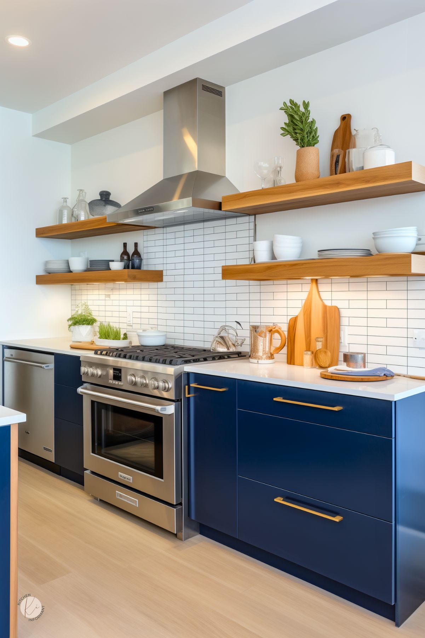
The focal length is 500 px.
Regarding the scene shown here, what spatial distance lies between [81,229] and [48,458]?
1.87 metres

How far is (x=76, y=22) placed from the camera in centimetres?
302

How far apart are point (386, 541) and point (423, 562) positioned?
1.15 ft

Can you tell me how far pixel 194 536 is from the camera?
2885mm

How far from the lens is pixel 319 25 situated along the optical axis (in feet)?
8.52

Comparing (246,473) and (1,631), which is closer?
(1,631)

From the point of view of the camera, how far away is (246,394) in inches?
100

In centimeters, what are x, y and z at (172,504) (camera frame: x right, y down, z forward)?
(-22, 105, 283)

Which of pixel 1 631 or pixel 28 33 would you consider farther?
pixel 28 33

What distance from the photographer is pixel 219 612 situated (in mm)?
2156

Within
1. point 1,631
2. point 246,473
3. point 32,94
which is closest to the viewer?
point 1,631

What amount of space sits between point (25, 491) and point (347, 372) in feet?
8.08

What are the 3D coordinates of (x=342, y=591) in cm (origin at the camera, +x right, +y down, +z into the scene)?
(58, 122, 225)

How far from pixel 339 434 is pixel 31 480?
258 cm

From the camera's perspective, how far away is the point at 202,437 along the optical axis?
278 centimetres

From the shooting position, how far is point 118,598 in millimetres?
2273

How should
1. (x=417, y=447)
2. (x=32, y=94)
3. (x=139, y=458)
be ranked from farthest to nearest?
(x=32, y=94) → (x=139, y=458) → (x=417, y=447)

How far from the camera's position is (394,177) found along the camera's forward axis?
7.43 ft

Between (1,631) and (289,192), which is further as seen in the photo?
(289,192)

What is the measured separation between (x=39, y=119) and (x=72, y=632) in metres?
4.06

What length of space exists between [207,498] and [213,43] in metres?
2.61

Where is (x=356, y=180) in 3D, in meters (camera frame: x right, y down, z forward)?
(0.69, -0.66, 2.41)

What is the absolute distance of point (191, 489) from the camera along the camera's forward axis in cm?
284
